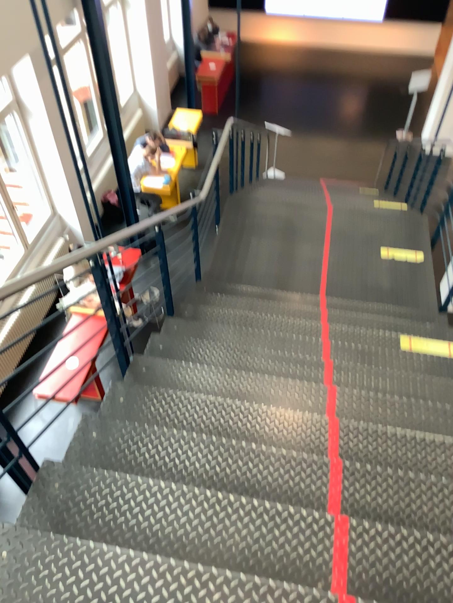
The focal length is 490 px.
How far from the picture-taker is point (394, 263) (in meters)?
4.98

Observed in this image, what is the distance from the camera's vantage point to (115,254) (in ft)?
8.55

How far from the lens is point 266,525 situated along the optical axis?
69.4 inches

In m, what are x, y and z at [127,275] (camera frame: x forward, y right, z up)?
(2.80, -0.55, 0.11)

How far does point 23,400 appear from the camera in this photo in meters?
1.77

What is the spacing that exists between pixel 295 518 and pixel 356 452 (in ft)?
1.82

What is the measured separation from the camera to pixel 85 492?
1.85 metres

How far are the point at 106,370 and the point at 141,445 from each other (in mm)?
569

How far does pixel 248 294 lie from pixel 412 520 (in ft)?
8.98

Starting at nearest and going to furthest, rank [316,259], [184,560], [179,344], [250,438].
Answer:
1. [184,560]
2. [250,438]
3. [179,344]
4. [316,259]

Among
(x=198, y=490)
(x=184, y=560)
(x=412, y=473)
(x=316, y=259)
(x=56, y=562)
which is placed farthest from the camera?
(x=316, y=259)

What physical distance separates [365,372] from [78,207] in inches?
76.8

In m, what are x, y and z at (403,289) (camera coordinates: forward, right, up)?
(4.65, 1.67, 0.05)

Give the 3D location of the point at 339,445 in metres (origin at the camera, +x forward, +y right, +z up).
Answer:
(2.27, 0.52, -0.69)

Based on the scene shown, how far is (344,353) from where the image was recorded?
3.34 m

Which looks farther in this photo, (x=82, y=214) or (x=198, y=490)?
(x=82, y=214)

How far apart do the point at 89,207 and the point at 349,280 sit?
9.90 feet

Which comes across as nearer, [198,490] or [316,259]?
[198,490]

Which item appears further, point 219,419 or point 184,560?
point 219,419

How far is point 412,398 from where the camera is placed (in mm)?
2760

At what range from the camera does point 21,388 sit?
1.76m

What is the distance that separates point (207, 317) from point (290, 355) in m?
0.82

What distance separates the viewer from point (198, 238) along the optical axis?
15.5 ft
